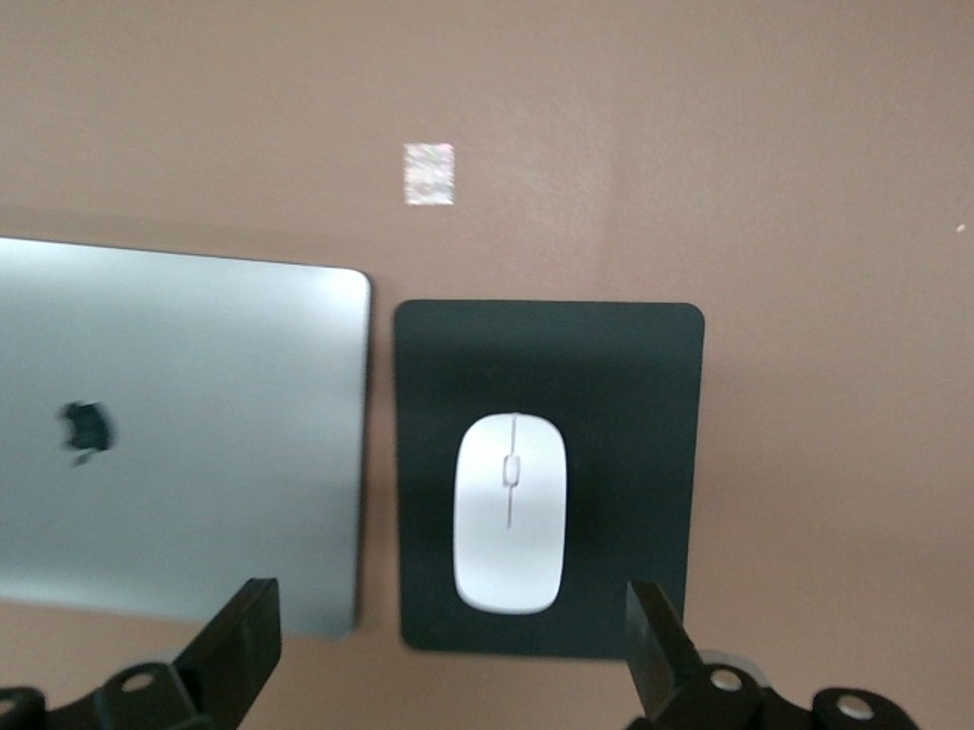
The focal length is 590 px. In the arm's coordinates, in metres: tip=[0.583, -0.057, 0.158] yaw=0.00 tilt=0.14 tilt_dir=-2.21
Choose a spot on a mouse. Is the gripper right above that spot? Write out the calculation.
Mouse: pixel (512, 464)
Going straight down, the gripper lands at: (496, 429)
Offset right in the picture ≈ 0.008 m
Offset up in the picture ≈ -0.018 m
Picture right, in the arm's axes = (cos(yaw), sin(yaw)) = (cos(0.00), sin(0.00)) = (1.000, 0.000)
Picture up, in the arm's axes = (-sin(yaw), cos(yaw)) = (0.000, 1.000)
Move = offset right * picture right + offset up * picture up = 0.008 * (1.000, 0.000) + (-0.018) * (0.000, 1.000) = (0.008, -0.018) m
New position = tip + move = (0.583, -0.057) + (0.008, -0.018) = (0.591, -0.075) m
Distance to move = sqrt(0.008^2 + (-0.018)^2) = 0.01970 m
Lined up (within 0.02 m)? 0.01970 < 0.02, so yes
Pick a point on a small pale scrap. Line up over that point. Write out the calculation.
Small pale scrap: pixel (428, 178)
Going straight down, the gripper lands at: (496, 429)
Offset right in the picture ≈ -0.033 m
Offset up in the picture ≈ 0.131 m
Picture right, in the arm's axes = (cos(yaw), sin(yaw)) = (cos(0.00), sin(0.00)) = (1.000, 0.000)
Picture up, in the arm's axes = (-sin(yaw), cos(yaw)) = (0.000, 1.000)
Move = offset right * picture right + offset up * picture up = -0.033 * (1.000, 0.000) + 0.131 * (0.000, 1.000) = (-0.033, 0.131) m
New position = tip + move = (0.583, -0.057) + (-0.033, 0.131) = (0.550, 0.074) m
Distance to move = sqrt((-0.033)^2 + 0.131^2) = 0.135 m
Lined up already (within 0.02 m)? 0.135 >= 0.02, so no
